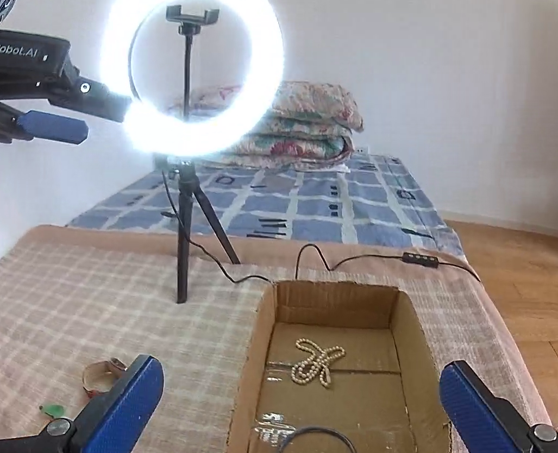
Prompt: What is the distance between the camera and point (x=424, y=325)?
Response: 0.417 m

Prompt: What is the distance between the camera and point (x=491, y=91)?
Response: 1.351 m

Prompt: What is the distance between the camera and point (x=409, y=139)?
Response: 1.552 m

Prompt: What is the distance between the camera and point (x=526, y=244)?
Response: 1.421 m

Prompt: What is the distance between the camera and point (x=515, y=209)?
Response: 1.555 m

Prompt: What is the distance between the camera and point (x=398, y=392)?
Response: 0.309 m

